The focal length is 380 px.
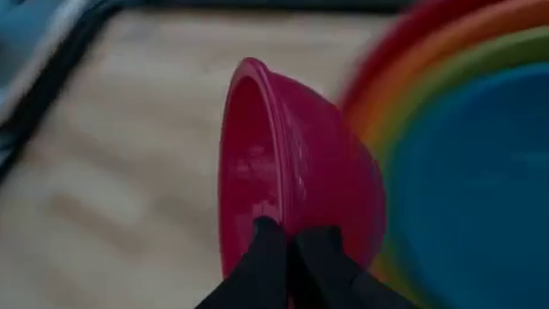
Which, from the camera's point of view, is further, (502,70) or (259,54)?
(259,54)

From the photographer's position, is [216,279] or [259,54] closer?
[216,279]

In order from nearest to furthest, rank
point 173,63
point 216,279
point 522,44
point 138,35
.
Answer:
point 522,44 < point 216,279 < point 173,63 < point 138,35

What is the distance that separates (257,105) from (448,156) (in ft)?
0.399

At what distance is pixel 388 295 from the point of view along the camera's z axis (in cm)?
6.4

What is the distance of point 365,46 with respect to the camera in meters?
0.380

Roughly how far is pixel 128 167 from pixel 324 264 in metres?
0.424

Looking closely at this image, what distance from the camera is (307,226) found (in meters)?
0.101

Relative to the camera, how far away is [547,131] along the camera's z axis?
0.734 ft

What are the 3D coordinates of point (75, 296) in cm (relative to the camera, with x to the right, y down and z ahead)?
(-21.9, 15.6, 39.7)

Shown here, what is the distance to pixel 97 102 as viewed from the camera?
55.5 cm

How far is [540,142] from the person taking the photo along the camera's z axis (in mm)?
224

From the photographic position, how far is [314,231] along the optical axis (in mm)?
94

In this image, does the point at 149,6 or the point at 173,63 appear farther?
the point at 149,6

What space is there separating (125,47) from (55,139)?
18.0 cm

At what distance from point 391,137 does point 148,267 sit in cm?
27.0

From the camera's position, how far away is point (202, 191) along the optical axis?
15.21 inches

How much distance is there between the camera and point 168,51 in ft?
1.736

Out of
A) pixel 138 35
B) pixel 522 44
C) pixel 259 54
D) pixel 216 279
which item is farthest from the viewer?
pixel 138 35

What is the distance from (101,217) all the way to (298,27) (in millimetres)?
318

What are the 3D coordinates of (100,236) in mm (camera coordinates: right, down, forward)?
(-201, 94, 422)

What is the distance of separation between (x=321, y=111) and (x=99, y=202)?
1.334 feet

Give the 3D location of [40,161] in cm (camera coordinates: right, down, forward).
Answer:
(-35.7, 1.0, 55.4)
